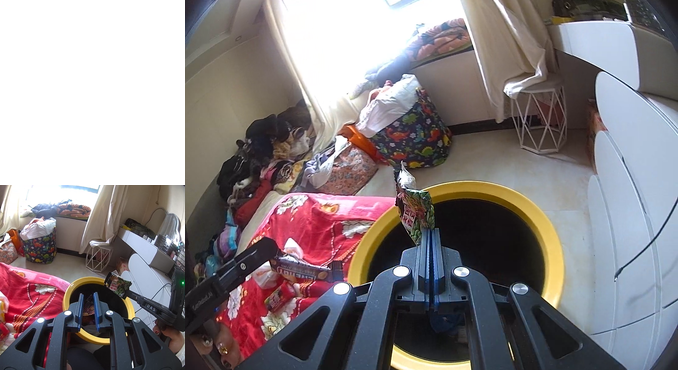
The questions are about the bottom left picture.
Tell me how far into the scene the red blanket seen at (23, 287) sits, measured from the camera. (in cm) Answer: About 24.1 centimeters.
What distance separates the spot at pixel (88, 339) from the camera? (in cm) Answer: About 17.8 centimeters.
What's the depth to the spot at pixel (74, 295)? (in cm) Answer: About 30.4 centimeters.
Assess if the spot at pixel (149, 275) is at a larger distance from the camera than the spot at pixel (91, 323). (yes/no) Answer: Yes.
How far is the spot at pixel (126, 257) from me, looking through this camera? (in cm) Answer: About 148.6 centimeters.
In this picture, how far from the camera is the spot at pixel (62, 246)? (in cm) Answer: About 138.0 centimeters.
